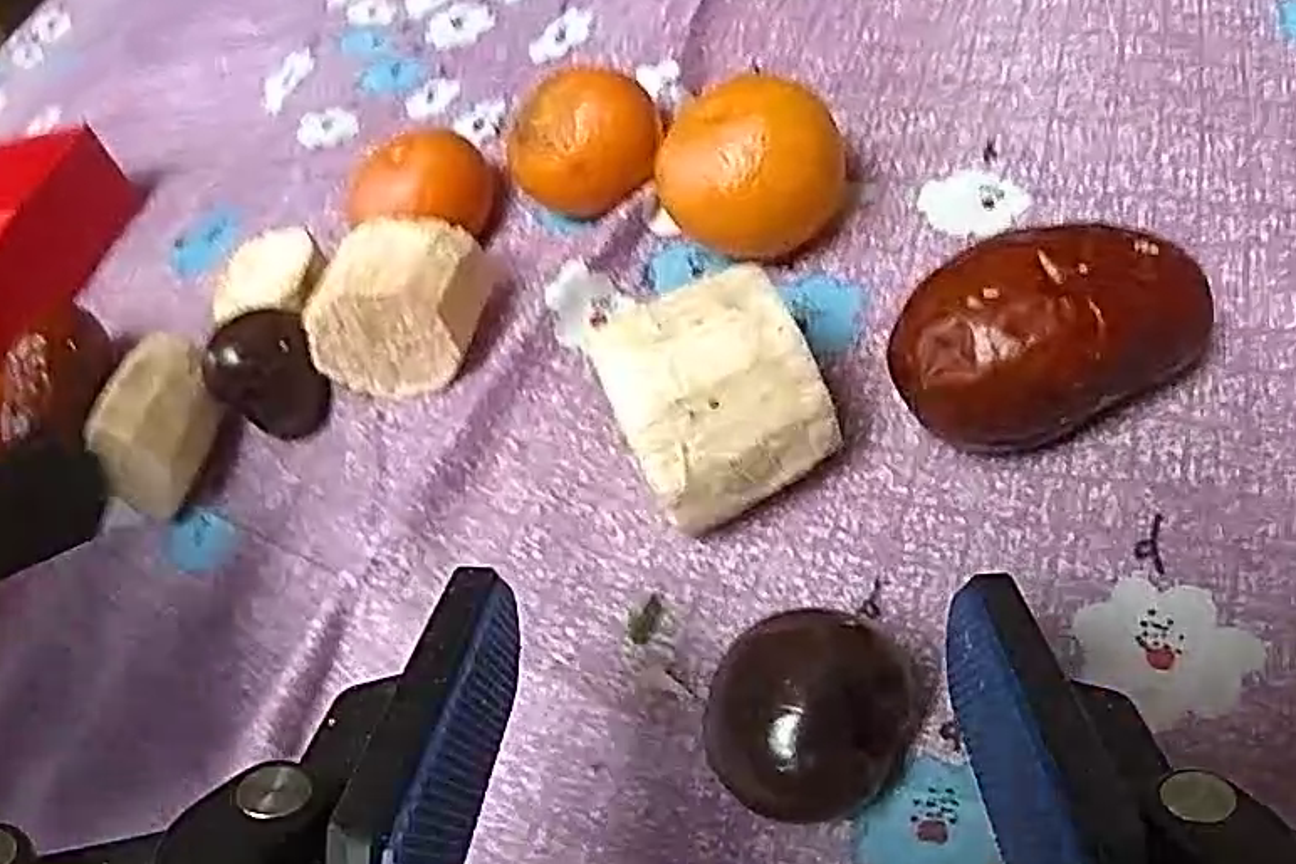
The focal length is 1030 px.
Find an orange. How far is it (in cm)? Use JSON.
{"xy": [756, 148], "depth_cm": 18.2}
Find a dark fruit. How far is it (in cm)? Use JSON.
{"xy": [811, 708], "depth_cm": 12.0}
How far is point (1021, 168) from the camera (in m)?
0.198
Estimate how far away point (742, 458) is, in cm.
15.0
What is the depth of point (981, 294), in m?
0.147
